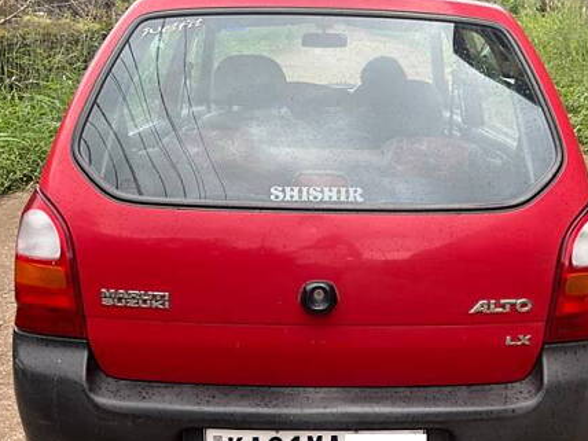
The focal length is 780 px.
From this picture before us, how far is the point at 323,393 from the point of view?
185 centimetres

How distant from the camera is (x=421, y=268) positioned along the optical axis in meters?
1.79

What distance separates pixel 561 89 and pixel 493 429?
834cm

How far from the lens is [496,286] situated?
1803 mm

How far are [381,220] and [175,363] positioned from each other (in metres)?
0.59

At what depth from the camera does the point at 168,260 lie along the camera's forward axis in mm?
1805

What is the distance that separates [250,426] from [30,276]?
0.65 metres

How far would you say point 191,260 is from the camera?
1.80 meters

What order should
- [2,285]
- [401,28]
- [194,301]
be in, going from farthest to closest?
[2,285], [401,28], [194,301]

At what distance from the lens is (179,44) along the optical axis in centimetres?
219

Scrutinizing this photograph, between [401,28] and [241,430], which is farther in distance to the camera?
[401,28]

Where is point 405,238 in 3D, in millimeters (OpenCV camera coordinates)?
(261, 42, 1793)

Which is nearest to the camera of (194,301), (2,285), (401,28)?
(194,301)

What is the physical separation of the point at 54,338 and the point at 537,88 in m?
1.43

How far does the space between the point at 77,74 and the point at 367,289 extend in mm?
6944

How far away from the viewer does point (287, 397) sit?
184cm

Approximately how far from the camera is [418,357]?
1.82 meters

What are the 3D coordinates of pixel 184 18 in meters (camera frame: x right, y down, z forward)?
(-0.30, -0.56, 2.19)

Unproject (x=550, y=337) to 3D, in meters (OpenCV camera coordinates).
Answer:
(0.63, 0.29, 1.86)

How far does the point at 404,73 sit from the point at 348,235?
2.14 feet

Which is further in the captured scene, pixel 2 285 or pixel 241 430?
pixel 2 285

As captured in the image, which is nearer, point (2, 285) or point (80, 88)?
point (80, 88)

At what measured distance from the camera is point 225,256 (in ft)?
5.91
